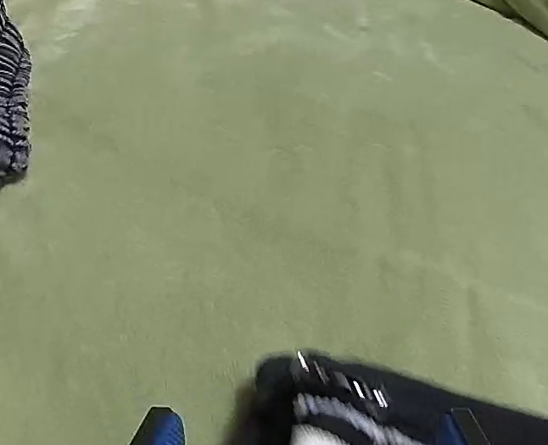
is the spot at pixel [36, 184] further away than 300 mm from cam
no
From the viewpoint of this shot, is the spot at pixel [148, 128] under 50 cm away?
yes
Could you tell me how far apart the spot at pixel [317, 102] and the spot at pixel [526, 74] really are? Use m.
0.267 m
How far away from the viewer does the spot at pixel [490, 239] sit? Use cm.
24.7 cm
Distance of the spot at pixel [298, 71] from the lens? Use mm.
325 mm
